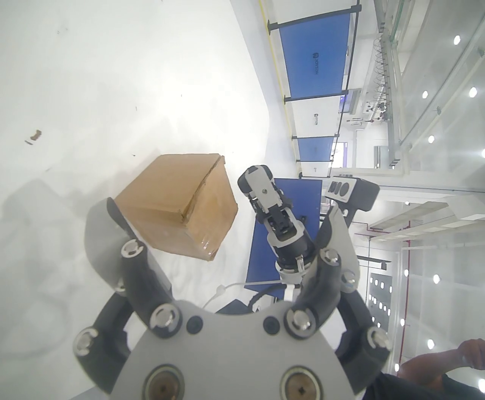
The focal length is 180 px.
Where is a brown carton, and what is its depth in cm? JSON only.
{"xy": [180, 203], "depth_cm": 14.0}
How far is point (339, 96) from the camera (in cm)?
313.3
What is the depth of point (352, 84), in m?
4.76
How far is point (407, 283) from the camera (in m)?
5.26
